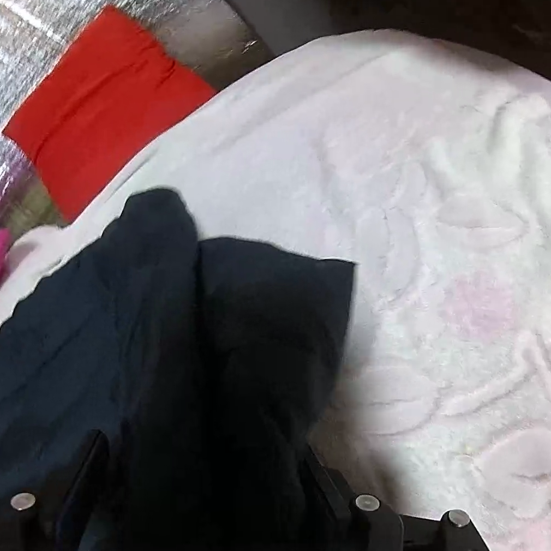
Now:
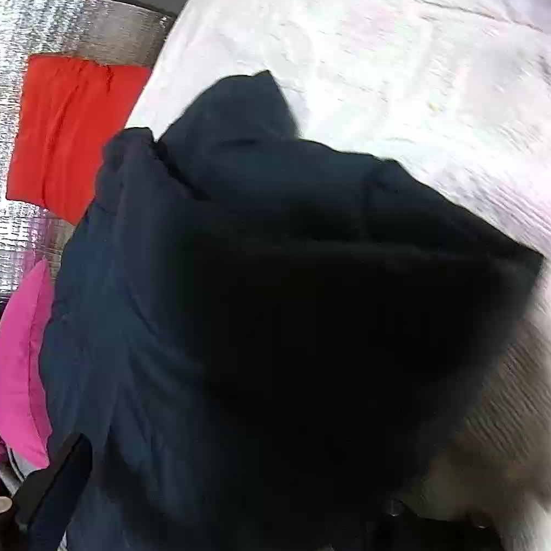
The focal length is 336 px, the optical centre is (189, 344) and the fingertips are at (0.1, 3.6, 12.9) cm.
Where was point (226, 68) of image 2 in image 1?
[308, 197]
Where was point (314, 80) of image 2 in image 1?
[393, 320]
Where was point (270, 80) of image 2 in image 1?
[351, 274]
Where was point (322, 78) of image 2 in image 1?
[401, 324]
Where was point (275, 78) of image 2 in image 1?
[357, 276]
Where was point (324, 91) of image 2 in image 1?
[395, 342]
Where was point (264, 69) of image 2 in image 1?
[352, 256]
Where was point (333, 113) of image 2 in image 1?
[389, 374]
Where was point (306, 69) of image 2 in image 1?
[395, 299]
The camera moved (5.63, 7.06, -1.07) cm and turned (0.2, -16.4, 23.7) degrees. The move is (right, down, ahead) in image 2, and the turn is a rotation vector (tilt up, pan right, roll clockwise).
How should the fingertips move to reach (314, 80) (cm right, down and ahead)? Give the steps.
Match in image 1: (393, 320)
Lens distortion: large, but it has little effect on this depth
Without the rotation = (393, 320) rotated by (-0.2, 16.4, -23.7) degrees = (517, 192)
Parallax in x = 517 - 314 = 203 px
Pixels from centre = 517 - 189 = 328 px
Depth = (focal length * move right - pixels from centre * move ahead) / parallax = (336 * 5.63 - 328 * (-1.07)) / 203 = (1891.68 - (-350.96)) / 203 = 2242.64 / 203 = 11.0 cm
Right of the camera: about 5.7 cm
Down from the camera: about -12.1 cm
Offset = (right, down, depth) - fingertips = (5.7, -12.1, 11.0) - (0.1, 3.6, 12.9) = (5.6, -15.7, -1.9) cm
Between the fingers? no
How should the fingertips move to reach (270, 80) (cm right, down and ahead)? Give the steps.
Match in image 1: (351, 274)
Lens distortion: large, but it has little effect on this depth
Without the rotation = (351, 274) rotated by (-0.2, 16.4, -23.7) degrees = (435, 169)
Parallax in x = 435 - 270 = 165 px
Pixels from centre = 435 - 189 = 246 px
Depth = (focal length * move right - pixels from centre * move ahead) / parallax = (336 * 5.63 - 246 * (-1.07)) / 165 = (1891.68 - (-263.22)) / 165 = 2154.9 / 165 = 13.1 cm
Right of the camera: about 4.2 cm
Down from the camera: about -13.8 cm
Offset = (right, down, depth) - fingertips = (4.2, -13.8, 13.1) - (0.1, 3.6, 12.9) = (4.1, -17.4, 0.2) cm
Between the fingers? no
